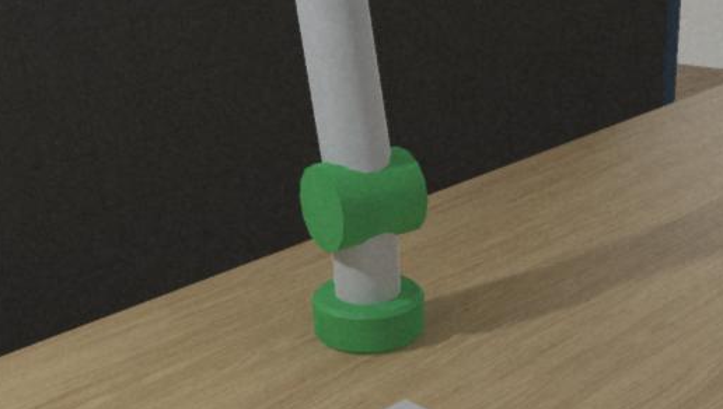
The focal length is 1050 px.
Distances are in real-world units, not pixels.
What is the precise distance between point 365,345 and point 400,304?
0.133ft

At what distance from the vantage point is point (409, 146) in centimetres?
132.0

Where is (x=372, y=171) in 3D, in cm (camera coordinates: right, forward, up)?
(0.8, 76.6, 2.4)

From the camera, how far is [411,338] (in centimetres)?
79.7

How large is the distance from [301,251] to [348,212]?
26.0 centimetres

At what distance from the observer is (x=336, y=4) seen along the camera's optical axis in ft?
2.450

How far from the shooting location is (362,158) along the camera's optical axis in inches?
30.03

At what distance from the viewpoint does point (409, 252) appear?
0.985 metres

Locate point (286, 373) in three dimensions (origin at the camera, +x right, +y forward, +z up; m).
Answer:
(-0.055, 0.768, -0.125)

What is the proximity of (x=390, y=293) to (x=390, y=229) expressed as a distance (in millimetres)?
54

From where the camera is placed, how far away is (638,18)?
1.625 meters

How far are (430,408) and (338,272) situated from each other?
140mm

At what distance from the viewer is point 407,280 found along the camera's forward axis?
0.833 m

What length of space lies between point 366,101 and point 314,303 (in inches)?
6.41

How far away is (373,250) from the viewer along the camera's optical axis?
2.558ft

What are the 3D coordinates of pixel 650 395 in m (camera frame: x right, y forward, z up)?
(0.196, 0.714, -0.130)

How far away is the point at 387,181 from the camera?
76.7 cm

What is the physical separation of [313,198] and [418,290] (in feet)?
0.367
